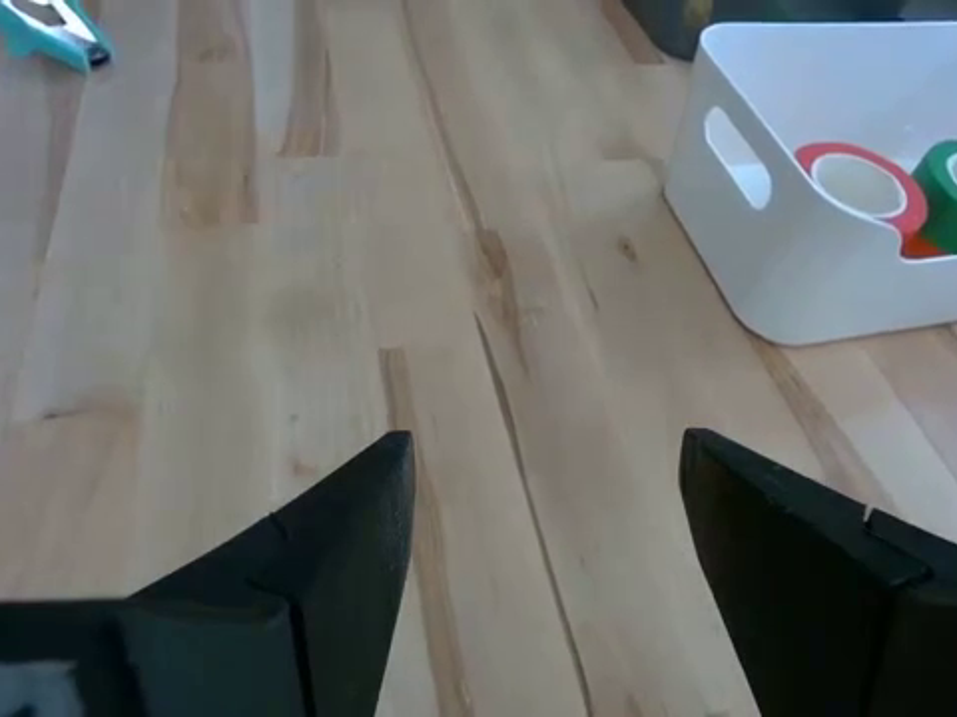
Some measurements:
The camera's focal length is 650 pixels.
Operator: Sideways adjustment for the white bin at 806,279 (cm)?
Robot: 11.1 to the right
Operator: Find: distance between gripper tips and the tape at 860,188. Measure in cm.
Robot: 25.7
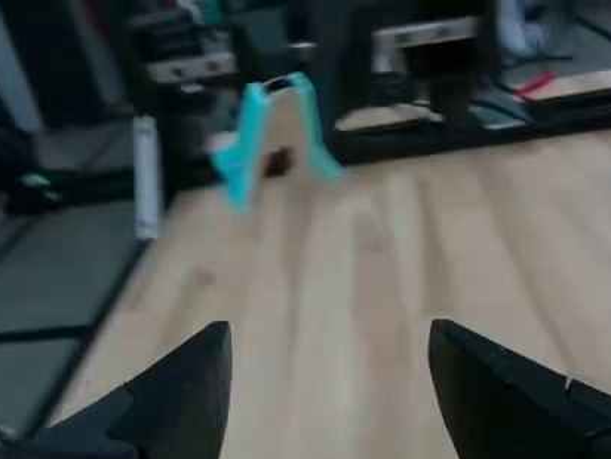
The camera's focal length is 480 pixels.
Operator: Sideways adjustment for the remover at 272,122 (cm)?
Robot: 1.9 to the left
